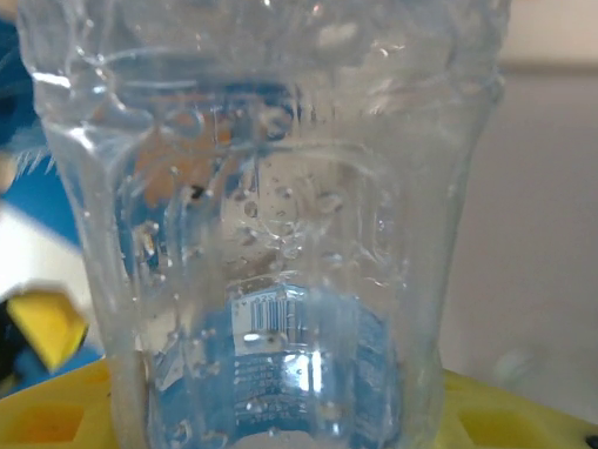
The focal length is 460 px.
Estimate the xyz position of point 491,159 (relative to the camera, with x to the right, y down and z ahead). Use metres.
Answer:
(0.265, -0.090, 0.652)

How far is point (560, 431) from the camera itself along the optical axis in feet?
0.22

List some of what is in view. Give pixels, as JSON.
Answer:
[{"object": "bottle", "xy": [261, 230]}]

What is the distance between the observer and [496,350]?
499mm

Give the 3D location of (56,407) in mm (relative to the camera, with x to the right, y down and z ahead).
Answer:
(-38, 29, 71)

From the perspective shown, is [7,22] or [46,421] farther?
[7,22]

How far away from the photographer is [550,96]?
0.65 meters

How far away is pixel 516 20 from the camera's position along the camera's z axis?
0.66 m

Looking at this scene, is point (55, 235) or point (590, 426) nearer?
point (590, 426)

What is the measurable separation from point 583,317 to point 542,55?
1.345 ft

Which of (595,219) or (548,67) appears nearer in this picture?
(595,219)

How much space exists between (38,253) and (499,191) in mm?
657

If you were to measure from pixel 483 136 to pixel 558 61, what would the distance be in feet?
0.48

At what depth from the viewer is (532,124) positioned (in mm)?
644

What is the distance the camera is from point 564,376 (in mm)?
445

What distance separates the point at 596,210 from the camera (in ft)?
1.70

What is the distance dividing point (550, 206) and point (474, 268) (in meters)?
0.11

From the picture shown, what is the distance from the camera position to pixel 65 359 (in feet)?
0.99
